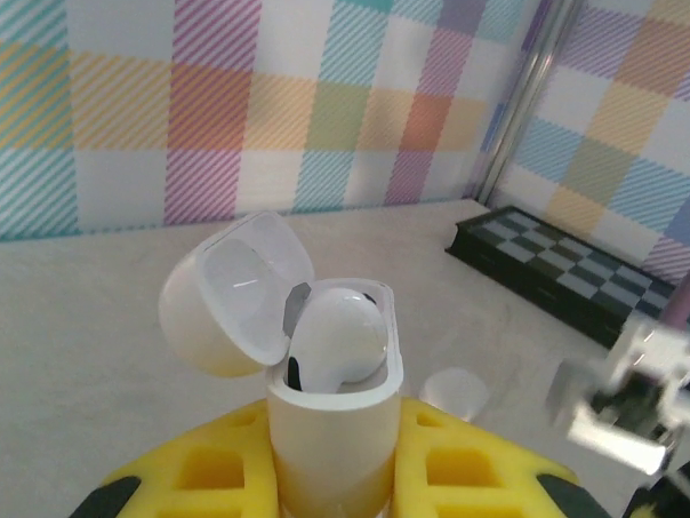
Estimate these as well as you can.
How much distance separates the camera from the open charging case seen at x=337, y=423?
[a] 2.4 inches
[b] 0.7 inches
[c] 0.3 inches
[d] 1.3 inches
a
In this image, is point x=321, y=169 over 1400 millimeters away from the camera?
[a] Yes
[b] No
b
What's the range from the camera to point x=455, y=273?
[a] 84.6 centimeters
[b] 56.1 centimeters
b
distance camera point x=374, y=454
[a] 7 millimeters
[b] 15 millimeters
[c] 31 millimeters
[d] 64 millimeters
d
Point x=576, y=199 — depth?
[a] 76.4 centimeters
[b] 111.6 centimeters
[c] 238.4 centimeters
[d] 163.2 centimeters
a
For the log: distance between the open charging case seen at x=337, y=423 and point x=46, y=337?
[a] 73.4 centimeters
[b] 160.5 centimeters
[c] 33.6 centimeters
c
